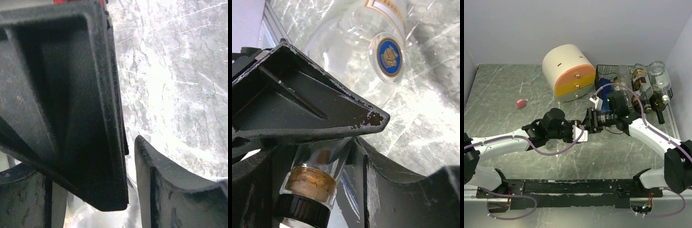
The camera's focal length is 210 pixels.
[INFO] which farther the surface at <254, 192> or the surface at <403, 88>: The surface at <403, 88>
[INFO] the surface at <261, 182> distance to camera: 82mm
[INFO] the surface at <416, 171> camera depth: 270mm
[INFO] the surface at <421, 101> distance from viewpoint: 255mm
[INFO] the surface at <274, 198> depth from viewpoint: 100mm
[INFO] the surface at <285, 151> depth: 121mm
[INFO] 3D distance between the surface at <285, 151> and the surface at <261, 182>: 40mm
